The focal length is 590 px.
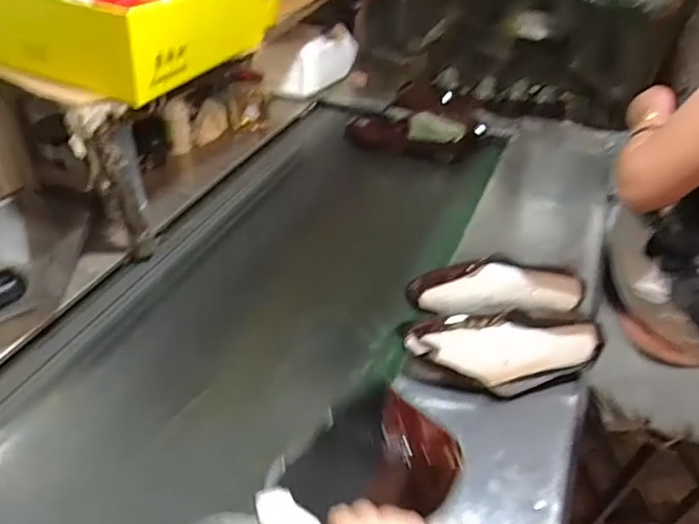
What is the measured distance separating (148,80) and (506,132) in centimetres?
86.3

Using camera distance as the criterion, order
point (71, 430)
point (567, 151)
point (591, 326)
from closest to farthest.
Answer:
point (71, 430) → point (591, 326) → point (567, 151)

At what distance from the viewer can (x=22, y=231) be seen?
3.059ft

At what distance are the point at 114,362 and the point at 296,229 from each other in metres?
0.41

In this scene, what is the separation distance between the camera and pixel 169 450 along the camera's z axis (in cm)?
71.9

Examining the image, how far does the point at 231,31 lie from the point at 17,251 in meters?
0.48

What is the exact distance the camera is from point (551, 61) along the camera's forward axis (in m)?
1.52

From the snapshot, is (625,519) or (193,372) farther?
(625,519)

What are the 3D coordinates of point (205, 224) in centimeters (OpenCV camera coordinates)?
(-25.6, -6.7, 105.0)

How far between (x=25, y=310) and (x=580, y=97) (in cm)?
139.2

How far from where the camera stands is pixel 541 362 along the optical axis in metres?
0.79

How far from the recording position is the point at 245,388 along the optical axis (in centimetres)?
77.2

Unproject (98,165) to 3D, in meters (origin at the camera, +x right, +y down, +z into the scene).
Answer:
(-0.348, -0.134, 0.820)

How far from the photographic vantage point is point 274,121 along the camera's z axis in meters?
1.36

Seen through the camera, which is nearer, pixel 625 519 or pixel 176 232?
pixel 176 232

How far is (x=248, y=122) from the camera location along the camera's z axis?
50.93 inches

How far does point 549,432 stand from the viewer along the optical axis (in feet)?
2.41

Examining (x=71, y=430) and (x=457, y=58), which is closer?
(x=71, y=430)

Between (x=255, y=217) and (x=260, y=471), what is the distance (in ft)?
1.63

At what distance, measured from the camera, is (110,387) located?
30.49 inches

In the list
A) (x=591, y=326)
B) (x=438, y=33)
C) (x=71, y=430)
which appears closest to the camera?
(x=71, y=430)

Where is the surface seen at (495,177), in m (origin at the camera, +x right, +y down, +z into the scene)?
(0.302, -0.175, 1.223)

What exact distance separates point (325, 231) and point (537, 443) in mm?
549
